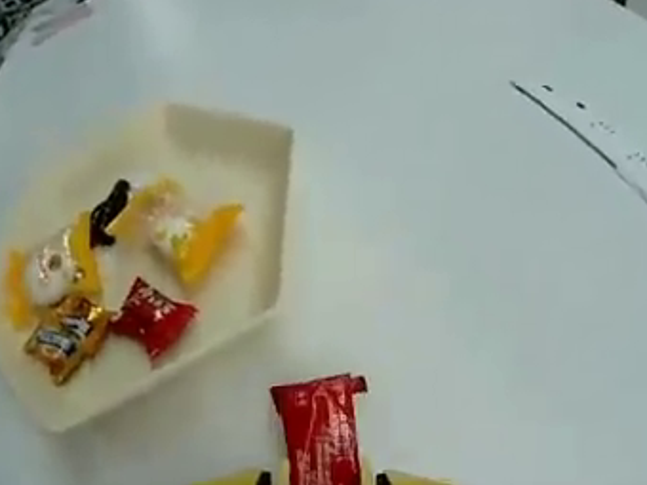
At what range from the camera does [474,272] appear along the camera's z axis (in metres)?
0.199

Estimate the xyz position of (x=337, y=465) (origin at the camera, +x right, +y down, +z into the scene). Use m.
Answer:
(0.005, 0.075, 0.121)

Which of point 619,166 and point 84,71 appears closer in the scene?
point 619,166

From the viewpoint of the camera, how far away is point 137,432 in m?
0.159

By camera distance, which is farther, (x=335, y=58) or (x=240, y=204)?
(x=335, y=58)

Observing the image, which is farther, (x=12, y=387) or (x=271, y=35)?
(x=271, y=35)

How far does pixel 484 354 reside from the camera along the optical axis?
171 millimetres

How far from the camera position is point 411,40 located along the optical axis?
0.372 metres

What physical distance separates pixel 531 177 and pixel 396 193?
95mm

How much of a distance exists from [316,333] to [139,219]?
0.117m

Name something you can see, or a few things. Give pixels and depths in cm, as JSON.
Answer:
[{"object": "long white strip", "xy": [644, 185], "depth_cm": 23.5}, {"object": "red snack packet", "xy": [320, 478], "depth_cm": 11.7}]

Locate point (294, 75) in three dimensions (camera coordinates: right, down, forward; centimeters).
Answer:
(-2.6, -15.0, 33.6)

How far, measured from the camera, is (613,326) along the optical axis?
172mm

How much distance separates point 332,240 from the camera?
218 millimetres

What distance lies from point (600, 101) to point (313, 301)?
13.29 inches

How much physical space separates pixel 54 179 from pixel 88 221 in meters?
0.073

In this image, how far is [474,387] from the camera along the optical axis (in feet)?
0.532

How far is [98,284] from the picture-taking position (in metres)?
0.197
